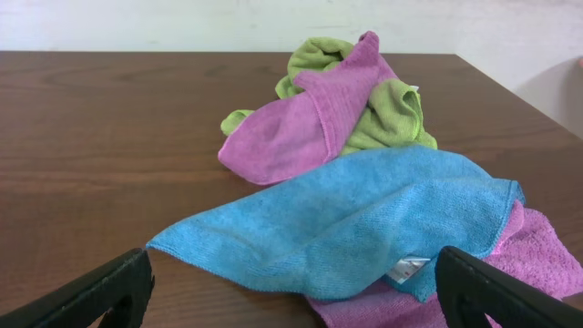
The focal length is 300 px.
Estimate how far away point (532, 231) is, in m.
0.24
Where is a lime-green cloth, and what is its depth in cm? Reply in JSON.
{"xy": [389, 127], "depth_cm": 34.0}
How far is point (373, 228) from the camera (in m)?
0.24
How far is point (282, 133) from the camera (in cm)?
31.3
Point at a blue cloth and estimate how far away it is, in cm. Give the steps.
Location: (312, 237)
Endpoints: (184, 219), (505, 225)
Apparent span = sqrt((505 - 184)^2 + (225 - 219)^2) = 321 px
Real span: about 24.9 cm
Depth = focal length * real span / apparent span = 300 * 24.9 / 321 = 23.3 cm
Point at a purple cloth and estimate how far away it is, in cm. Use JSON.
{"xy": [288, 139], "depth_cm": 31.2}
